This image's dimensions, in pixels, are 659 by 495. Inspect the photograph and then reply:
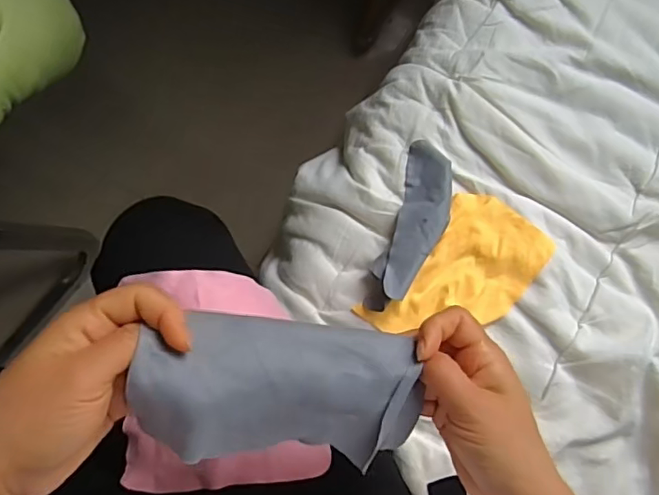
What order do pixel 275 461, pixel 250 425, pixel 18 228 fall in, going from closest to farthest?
pixel 250 425, pixel 275 461, pixel 18 228

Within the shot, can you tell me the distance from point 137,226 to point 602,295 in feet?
1.423

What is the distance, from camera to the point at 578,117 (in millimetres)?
502

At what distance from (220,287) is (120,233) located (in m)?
0.116

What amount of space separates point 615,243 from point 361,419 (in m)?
0.338

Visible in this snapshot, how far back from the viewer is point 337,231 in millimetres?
513

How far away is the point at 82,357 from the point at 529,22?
1.574 feet

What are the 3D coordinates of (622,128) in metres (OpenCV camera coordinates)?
(0.288, -0.117, 0.498)

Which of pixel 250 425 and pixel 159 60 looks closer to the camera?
pixel 250 425

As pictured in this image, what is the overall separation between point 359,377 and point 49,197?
0.954 m

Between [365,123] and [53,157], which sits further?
[53,157]

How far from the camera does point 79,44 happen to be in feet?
2.018

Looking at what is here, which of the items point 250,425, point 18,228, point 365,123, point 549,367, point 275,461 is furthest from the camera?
point 18,228

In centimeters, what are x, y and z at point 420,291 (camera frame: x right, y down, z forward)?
(8.4, 4.0, 48.8)

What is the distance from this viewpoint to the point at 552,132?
0.502m

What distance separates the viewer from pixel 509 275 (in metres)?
0.491

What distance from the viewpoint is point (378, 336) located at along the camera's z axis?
1.045ft

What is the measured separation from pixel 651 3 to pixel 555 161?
19.8cm

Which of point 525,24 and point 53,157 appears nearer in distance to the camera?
point 525,24

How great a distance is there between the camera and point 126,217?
489 millimetres

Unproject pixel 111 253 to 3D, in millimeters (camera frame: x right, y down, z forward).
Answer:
(-182, 4, 485)

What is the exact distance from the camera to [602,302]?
1.611ft

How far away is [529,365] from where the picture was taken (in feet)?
1.606
